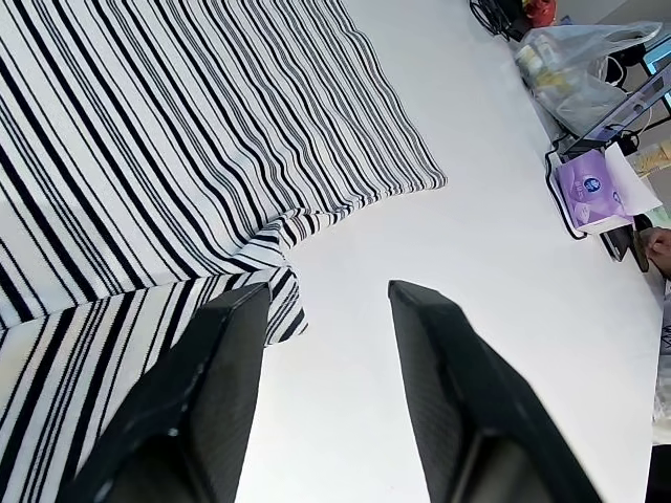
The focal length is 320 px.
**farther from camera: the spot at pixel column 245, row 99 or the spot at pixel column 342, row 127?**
spot at pixel column 342, row 127

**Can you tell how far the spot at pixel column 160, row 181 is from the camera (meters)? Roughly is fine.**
0.16

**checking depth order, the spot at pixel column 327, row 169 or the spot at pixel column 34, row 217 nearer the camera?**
spot at pixel column 34, row 217

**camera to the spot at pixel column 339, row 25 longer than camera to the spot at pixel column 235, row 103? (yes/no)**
Yes.

